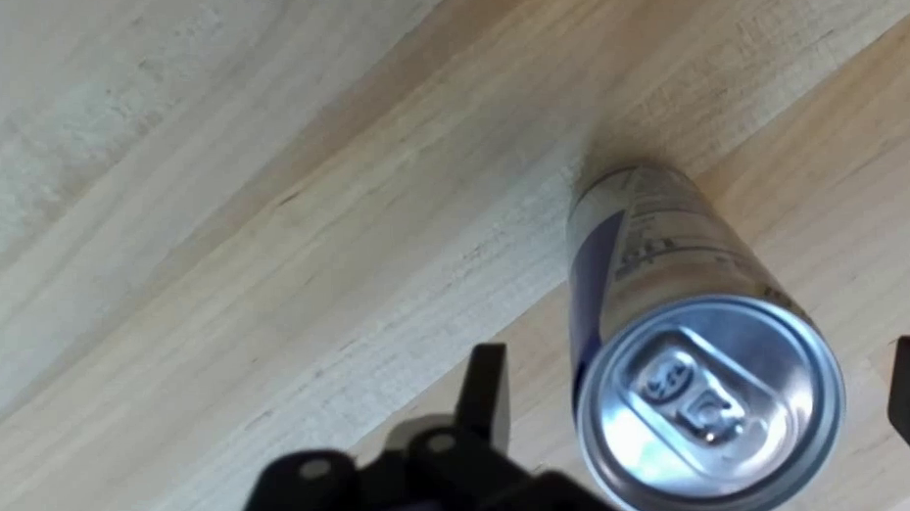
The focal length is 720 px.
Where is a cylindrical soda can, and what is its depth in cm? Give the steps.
Position in the image: (708, 392)
Edges: (572, 349), (822, 338)
Size in pixels = √((822 - 572)² + (349 - 338)²) = 250 px
True size ≈ 5.1 cm
Depth = focal length · true size / size in pixels = 720 · 5.1 / 250 = 14.7 cm
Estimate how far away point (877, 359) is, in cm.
28.5
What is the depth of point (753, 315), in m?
0.136
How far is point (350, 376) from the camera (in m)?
0.284
